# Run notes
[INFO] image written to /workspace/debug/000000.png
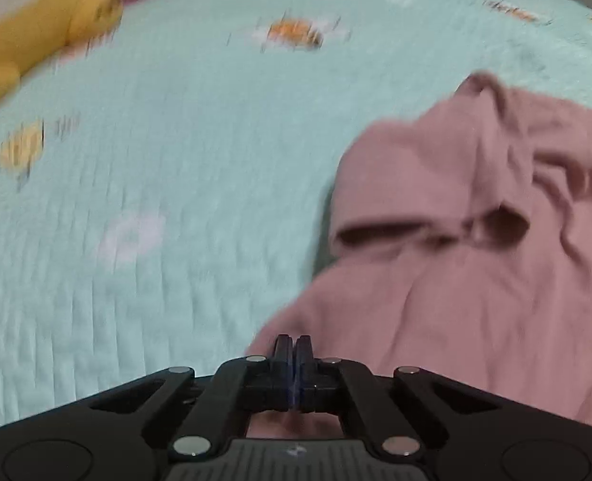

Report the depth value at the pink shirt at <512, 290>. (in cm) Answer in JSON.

{"value_cm": 16.1}

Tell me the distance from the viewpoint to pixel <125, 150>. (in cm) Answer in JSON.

{"value_cm": 26.9}

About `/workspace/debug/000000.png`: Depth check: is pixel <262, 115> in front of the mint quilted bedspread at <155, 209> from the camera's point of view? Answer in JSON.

{"value": false}

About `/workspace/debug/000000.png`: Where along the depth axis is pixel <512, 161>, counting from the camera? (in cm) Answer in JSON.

{"value_cm": 17.9}

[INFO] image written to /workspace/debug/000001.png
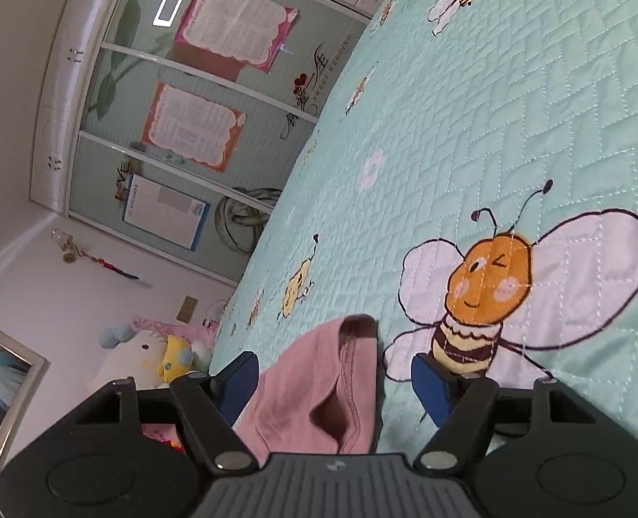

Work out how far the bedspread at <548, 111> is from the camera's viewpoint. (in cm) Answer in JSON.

{"value_cm": 13.5}

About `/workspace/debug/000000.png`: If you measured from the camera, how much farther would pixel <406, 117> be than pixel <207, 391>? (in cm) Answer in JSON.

{"value_cm": 18.6}

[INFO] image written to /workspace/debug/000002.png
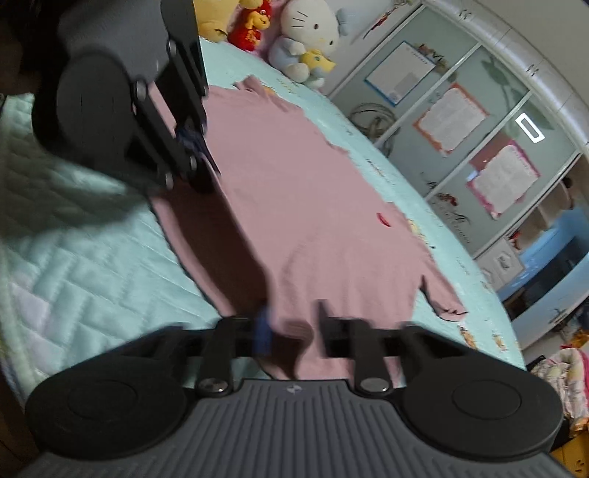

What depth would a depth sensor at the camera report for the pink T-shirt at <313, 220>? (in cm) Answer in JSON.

{"value_cm": 30.9}

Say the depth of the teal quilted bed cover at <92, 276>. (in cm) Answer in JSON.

{"value_cm": 10.8}

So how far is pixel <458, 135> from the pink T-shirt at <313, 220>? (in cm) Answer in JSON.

{"value_cm": 240.6}

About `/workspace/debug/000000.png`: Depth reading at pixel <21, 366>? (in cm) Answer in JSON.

{"value_cm": 15.7}

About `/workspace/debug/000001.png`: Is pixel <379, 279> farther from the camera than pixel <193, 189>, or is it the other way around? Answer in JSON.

{"value": "pixel <193, 189>"}

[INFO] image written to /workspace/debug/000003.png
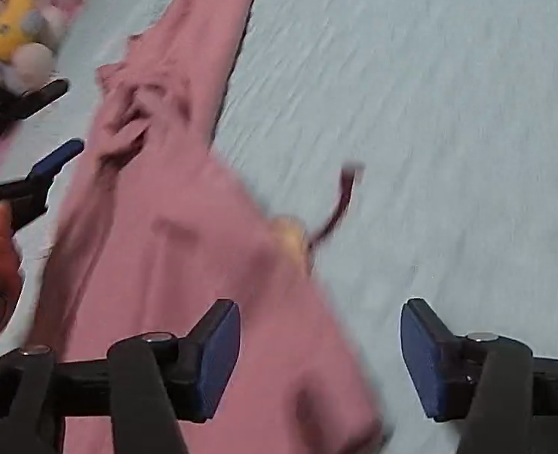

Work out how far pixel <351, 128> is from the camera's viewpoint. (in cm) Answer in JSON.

{"value_cm": 24.0}

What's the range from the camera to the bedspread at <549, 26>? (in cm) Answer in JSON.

{"value_cm": 17.4}

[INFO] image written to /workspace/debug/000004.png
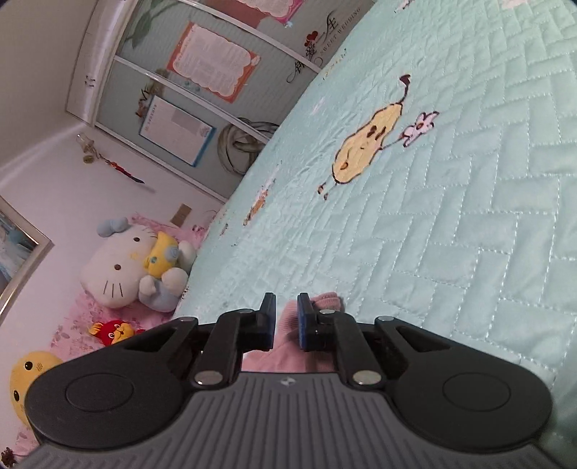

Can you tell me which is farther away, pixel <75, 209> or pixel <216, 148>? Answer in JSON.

{"value": "pixel <216, 148>"}

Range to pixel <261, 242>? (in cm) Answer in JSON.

{"value_cm": 33.8}

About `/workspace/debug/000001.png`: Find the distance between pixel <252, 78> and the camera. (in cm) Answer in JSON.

{"value_cm": 187.6}

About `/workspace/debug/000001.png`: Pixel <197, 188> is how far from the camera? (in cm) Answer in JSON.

{"value_cm": 228.3}

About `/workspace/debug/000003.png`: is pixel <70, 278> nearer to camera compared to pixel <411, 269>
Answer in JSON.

{"value": false}

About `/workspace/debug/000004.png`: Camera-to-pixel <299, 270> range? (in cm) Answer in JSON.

{"value_cm": 20.5}

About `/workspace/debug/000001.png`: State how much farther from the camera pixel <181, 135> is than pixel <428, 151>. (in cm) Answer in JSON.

{"value_cm": 183.2}

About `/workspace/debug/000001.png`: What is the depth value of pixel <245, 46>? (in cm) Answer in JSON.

{"value_cm": 176.1}

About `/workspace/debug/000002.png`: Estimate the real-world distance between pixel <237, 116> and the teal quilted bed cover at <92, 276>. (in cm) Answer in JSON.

{"value_cm": 34.5}

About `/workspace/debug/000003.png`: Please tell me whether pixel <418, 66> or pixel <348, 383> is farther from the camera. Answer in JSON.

{"value": "pixel <418, 66>"}

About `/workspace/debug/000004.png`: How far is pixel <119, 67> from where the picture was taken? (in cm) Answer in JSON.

{"value_cm": 160.7}

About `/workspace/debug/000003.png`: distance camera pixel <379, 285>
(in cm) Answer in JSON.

{"value_cm": 18.6}

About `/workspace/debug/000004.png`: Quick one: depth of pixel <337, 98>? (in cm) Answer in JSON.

{"value_cm": 37.9}

